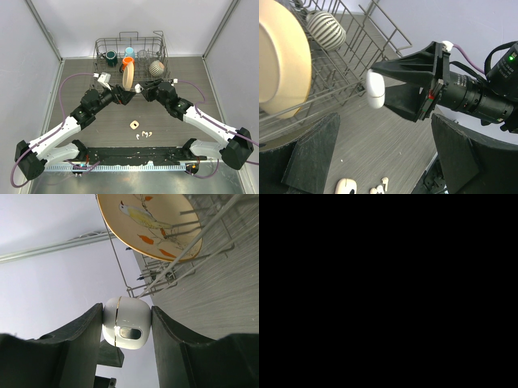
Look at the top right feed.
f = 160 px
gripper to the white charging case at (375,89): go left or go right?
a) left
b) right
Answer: a
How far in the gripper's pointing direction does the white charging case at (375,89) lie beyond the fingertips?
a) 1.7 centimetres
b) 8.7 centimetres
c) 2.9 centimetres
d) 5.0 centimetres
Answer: d
